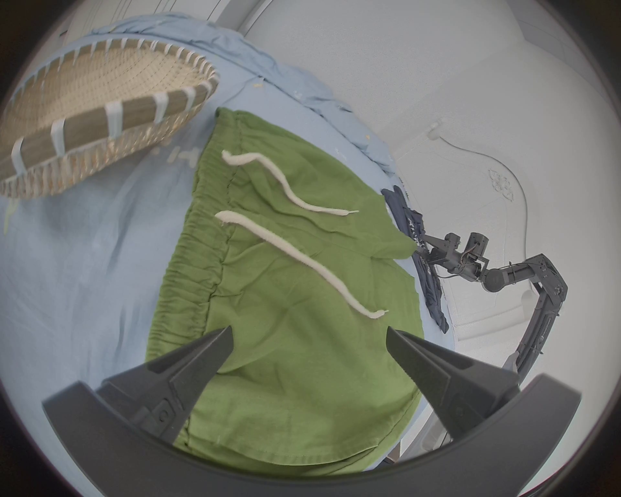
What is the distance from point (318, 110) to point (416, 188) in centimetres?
85.6

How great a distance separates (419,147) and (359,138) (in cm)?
78.4

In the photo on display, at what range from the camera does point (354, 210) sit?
0.811 ft

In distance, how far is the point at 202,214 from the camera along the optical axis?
0.098 metres

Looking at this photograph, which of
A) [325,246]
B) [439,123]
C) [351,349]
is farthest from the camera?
[439,123]

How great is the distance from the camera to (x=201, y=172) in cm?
11.0

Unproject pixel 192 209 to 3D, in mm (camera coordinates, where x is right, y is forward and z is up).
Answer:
(-78, 96, 26)

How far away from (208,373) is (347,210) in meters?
0.239

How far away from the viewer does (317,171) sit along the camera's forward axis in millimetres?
274

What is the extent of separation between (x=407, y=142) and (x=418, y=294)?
1313mm

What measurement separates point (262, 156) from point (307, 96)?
549 millimetres

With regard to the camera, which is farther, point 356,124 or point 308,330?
point 356,124

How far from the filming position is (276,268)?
13.0 cm

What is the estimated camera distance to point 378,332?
8.04 inches

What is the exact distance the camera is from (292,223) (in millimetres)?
179

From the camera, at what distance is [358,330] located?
159 millimetres

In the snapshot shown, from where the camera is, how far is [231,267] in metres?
0.105

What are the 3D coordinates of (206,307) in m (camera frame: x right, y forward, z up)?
(-0.061, 0.086, -0.034)

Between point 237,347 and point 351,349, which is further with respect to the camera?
point 351,349

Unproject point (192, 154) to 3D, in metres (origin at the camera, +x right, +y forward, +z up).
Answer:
(-0.126, 0.142, 0.102)

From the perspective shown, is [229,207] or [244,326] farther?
[229,207]

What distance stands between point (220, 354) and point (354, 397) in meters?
0.148

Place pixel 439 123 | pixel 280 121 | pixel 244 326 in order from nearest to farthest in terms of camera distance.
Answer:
pixel 244 326
pixel 280 121
pixel 439 123
